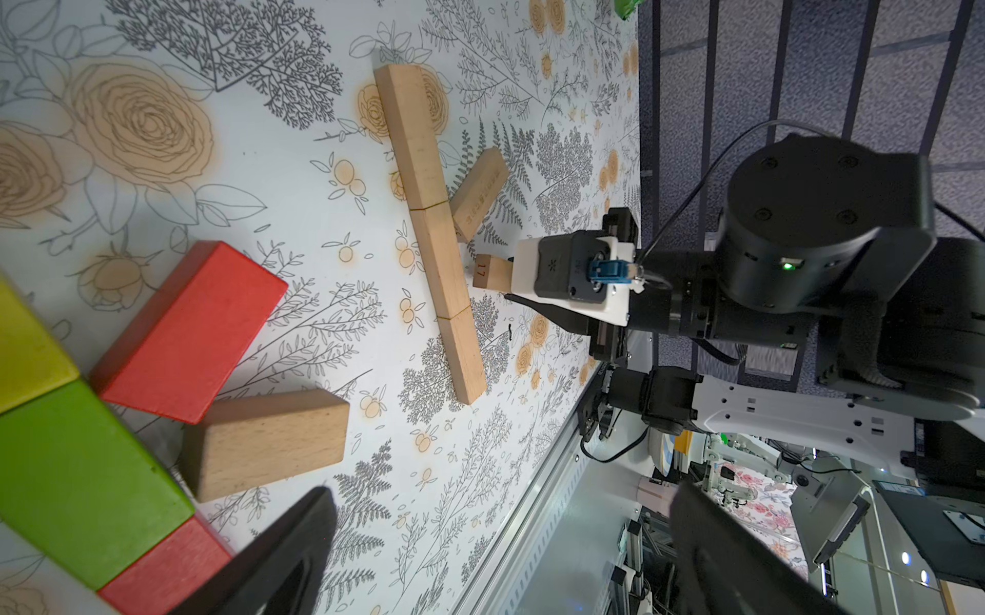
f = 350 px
breadth of the tan block near (261, 438) ... 3.6 centimeters
distance camera to the red block near (162, 372) ... 11.8 centimeters
